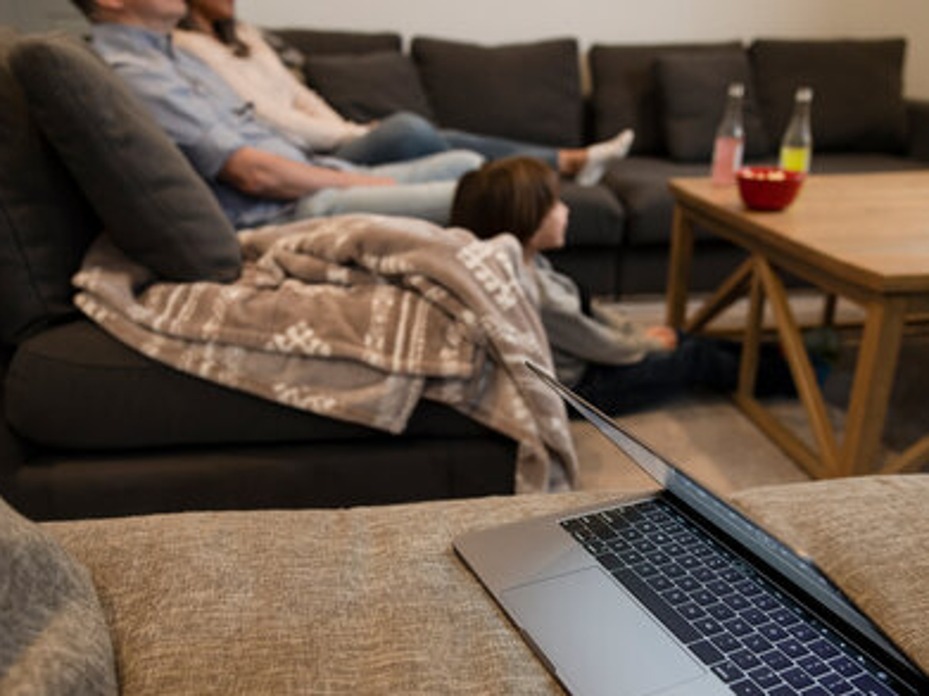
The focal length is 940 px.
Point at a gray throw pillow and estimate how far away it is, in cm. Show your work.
Position in the image: (127, 162)
Edge pixels: (24, 39), (219, 279)
Size in the image = √((219 - 24)² + (279 - 39)²) = 309 px
Physical size ≈ 41.8 cm
Depth = focal length · physical size / size in the image = 940 · 41.8 / 309 = 127.2 cm
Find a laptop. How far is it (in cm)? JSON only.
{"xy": [697, 635], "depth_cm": 71.1}
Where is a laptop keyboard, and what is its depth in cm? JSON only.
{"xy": [735, 621], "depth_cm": 72.5}
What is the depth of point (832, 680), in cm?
68.0
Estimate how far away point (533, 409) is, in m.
1.340
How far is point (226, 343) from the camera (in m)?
1.274
